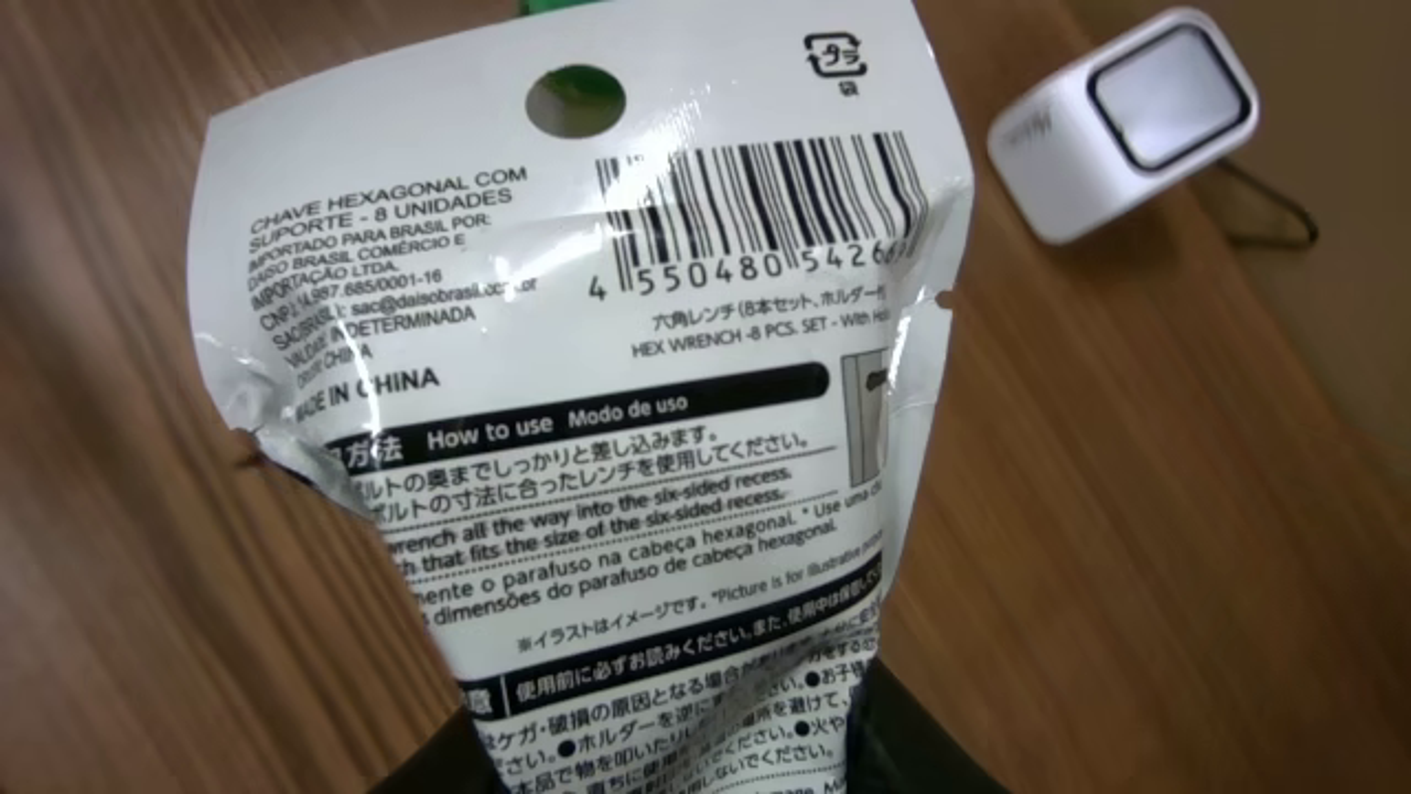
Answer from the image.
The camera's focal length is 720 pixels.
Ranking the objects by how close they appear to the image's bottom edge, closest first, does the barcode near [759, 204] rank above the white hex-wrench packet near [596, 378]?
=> No.
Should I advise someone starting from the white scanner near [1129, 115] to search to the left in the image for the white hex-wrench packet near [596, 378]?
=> Yes.
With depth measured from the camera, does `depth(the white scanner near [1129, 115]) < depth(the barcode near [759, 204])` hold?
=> No.
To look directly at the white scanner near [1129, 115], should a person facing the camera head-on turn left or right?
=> Left.
